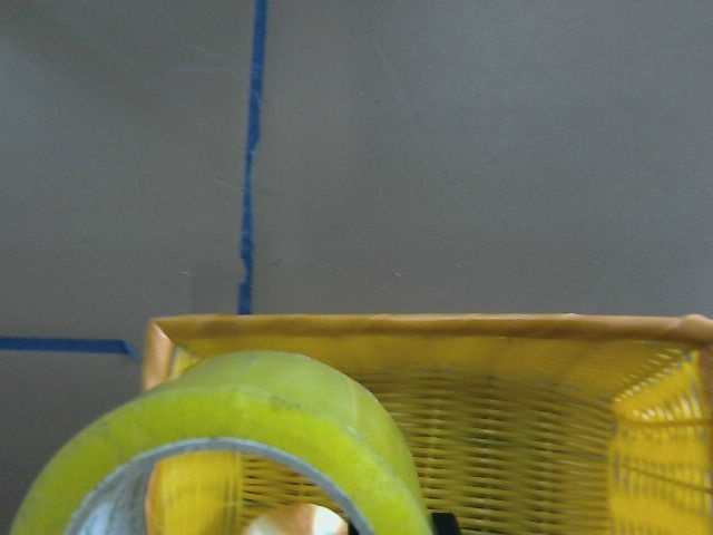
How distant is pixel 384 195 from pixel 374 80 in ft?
0.272

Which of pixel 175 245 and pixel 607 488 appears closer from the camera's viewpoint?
pixel 607 488

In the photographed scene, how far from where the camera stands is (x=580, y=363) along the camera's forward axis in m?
0.267

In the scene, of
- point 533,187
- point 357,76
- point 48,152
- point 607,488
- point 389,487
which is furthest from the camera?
point 48,152

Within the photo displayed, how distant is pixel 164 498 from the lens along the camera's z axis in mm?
267

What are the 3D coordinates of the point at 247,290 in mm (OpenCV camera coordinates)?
(-75, 17, 353)

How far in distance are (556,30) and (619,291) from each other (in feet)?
0.568

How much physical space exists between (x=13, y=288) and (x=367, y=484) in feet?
1.291

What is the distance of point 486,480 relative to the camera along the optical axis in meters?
0.291

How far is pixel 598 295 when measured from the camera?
0.304 meters

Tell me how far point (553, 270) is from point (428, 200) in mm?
89

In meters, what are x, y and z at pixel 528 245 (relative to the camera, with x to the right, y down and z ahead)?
(0.105, -0.012, 0.317)

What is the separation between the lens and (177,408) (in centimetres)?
10.5

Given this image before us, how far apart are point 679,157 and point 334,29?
0.792ft

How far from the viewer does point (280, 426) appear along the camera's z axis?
0.344 feet

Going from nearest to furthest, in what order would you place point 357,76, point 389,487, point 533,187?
point 389,487
point 533,187
point 357,76

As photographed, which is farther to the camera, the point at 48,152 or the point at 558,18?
the point at 48,152

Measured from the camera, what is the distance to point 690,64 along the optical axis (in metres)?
0.314

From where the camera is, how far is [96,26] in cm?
41.7

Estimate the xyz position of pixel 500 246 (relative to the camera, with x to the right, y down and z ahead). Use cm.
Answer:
(8.9, -1.2, 32.1)

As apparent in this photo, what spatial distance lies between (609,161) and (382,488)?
28.0 centimetres

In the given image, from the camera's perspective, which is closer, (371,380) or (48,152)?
(371,380)

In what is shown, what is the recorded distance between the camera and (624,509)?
0.271 m
